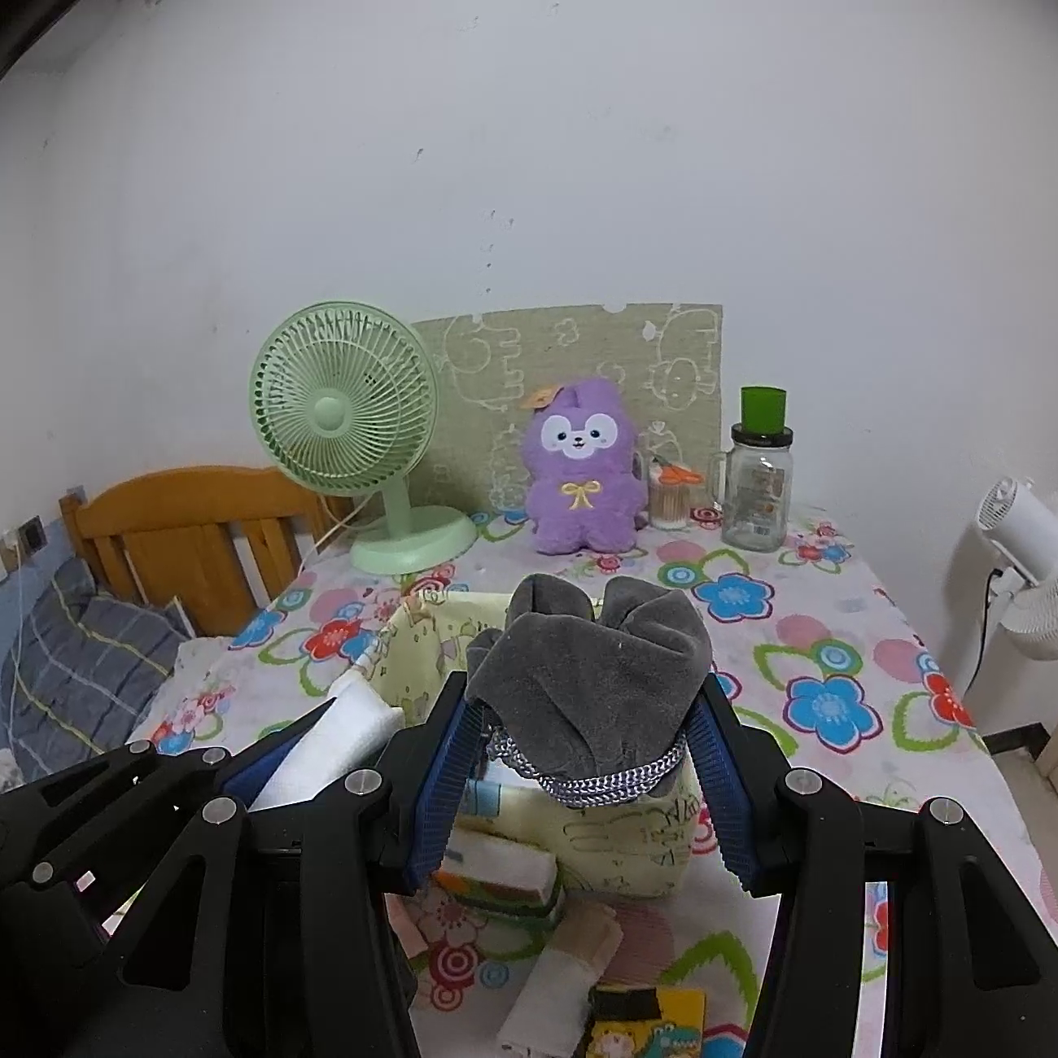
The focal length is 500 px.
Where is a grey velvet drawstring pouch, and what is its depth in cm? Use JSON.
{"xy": [588, 696], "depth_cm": 9.7}
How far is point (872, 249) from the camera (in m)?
0.498
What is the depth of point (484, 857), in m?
0.186
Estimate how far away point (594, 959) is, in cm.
18.5
